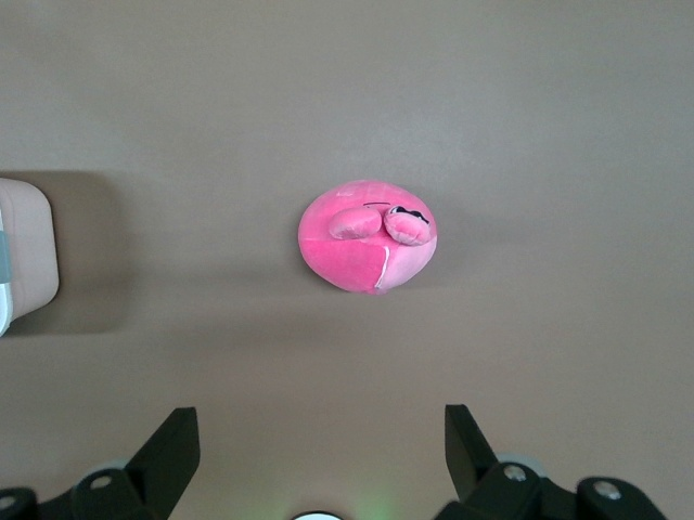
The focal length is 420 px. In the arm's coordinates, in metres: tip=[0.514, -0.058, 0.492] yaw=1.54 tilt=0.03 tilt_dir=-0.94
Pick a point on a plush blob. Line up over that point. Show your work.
Plush blob: pixel (367, 233)
Spot straight below the gripper: (345, 269)
Error right in the picture ~ 0.027 m
Error up in the picture ~ 0.049 m
Picture right, in the arm's axes = (cos(yaw), sin(yaw)) = (cos(1.54), sin(1.54)) = (0.031, 1.000)
Picture up, in the arm's axes = (-sin(yaw), cos(yaw)) = (-1.000, 0.031)
Move = error right * picture right + error up * picture up = 0.027 * (0.031, 1.000) + 0.049 * (-1.000, 0.031) = (-0.048, 0.029) m
Target = tip + move = (0.514, -0.058) + (-0.048, 0.029) = (0.466, -0.029) m
Length of the move = sqrt((-0.048)**2 + 0.029**2) = 0.056 m
Lined up before the move (within 0.02 m)? 0.056 >= 0.02, so no
